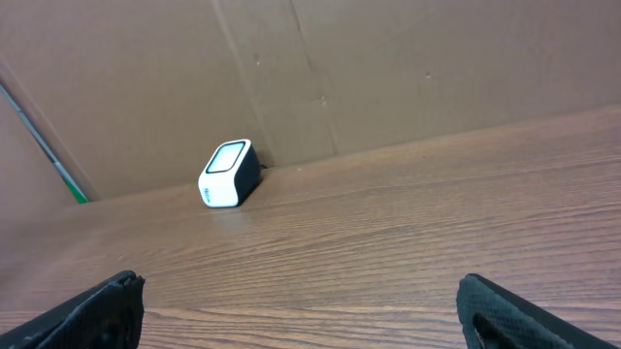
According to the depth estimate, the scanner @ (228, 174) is 57.5 centimeters from the camera.
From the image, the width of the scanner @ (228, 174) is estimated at 14.0 centimeters.
